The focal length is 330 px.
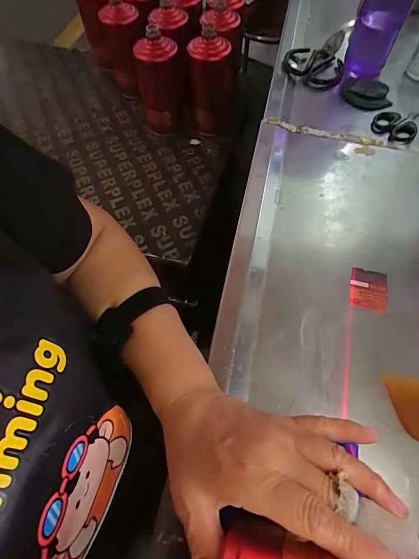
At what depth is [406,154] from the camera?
0.48 m

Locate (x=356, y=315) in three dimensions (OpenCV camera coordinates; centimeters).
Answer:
(15.9, 3.9, 35.5)

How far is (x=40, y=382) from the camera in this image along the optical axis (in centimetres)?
19.7

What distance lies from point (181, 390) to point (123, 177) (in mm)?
516

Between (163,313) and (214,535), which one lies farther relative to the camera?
(163,313)

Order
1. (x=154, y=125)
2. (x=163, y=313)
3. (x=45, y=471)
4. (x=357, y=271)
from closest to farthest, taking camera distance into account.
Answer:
1. (x=45, y=471)
2. (x=163, y=313)
3. (x=357, y=271)
4. (x=154, y=125)

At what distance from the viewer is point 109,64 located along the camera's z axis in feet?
2.27

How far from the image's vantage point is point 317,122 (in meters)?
0.48

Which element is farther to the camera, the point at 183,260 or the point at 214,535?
the point at 183,260

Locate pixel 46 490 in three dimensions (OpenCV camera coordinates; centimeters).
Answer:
(-9.5, 12.3, 19.1)

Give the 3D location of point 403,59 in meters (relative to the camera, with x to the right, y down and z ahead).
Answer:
(0.324, -0.367, 0.548)

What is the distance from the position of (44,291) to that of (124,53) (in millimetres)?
567

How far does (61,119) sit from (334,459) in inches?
32.10

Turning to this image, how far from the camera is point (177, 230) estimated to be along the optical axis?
0.60 m

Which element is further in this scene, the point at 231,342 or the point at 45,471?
the point at 231,342

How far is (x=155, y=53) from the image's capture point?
0.54 m

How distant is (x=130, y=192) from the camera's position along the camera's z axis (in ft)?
2.08

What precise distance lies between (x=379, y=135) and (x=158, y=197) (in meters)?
0.38

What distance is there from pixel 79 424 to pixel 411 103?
629mm

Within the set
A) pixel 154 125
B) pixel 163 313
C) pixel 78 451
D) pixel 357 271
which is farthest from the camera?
pixel 154 125

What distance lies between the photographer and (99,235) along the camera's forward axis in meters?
0.31

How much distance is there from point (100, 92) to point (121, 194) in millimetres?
313

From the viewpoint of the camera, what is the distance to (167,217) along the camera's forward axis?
1.998 feet
